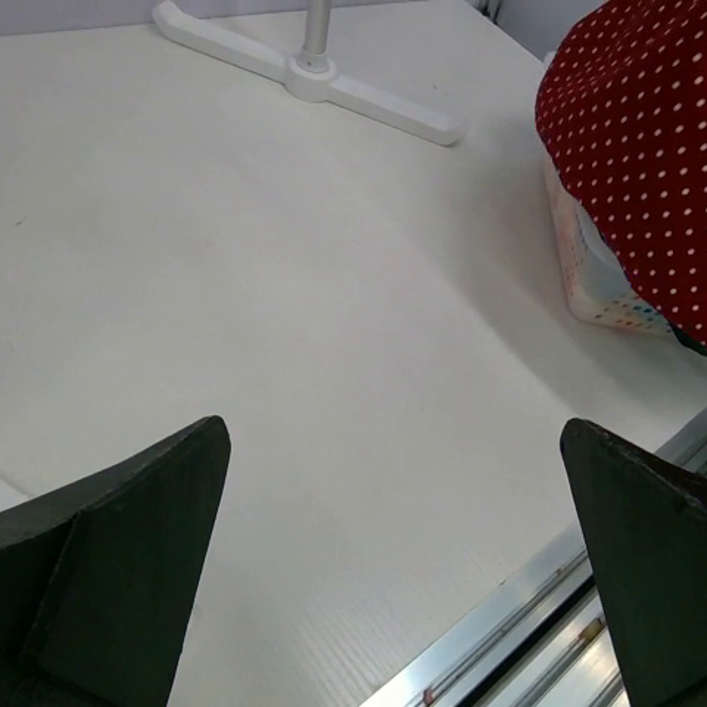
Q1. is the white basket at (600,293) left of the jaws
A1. No

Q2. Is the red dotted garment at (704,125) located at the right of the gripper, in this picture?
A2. Yes

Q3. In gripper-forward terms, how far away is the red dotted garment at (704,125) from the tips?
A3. 26.1 centimetres along the approach axis.

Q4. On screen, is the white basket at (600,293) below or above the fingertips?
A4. The white basket at (600,293) appears above the fingertips in the picture.

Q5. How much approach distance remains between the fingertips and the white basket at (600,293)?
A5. 27.1 centimetres ahead.

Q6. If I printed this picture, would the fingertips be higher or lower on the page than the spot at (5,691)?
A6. The fingertips are higher in the picture.

